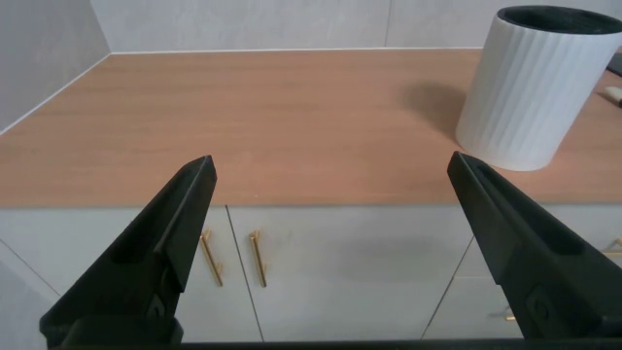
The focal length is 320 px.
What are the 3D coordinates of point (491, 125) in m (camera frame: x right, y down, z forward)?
(0.257, -0.071, 0.443)

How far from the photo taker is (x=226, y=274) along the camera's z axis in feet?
1.93

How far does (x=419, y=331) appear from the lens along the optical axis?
2.622 ft

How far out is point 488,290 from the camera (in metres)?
0.63

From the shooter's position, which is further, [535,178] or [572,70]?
[535,178]

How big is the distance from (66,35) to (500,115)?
89.1 cm

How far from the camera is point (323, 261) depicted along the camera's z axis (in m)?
0.55

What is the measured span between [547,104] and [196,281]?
0.63 meters

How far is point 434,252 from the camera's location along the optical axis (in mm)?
534

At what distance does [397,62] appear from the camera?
2.575 ft

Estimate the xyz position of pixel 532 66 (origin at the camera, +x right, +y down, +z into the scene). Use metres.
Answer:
(0.267, -0.131, 0.375)

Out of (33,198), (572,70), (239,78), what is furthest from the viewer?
(239,78)

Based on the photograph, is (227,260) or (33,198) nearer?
(33,198)

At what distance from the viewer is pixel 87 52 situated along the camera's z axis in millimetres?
776

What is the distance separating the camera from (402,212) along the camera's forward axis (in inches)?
17.87

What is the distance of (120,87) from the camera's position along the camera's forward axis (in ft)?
2.32

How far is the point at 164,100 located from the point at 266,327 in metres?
0.57

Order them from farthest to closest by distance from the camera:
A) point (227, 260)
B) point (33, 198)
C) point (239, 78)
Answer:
1. point (239, 78)
2. point (227, 260)
3. point (33, 198)

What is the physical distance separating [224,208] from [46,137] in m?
0.38

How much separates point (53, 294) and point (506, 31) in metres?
0.92

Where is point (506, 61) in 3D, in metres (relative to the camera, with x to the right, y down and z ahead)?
(0.249, -0.144, 0.394)

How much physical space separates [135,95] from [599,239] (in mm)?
911

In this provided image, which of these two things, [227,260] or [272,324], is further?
[272,324]
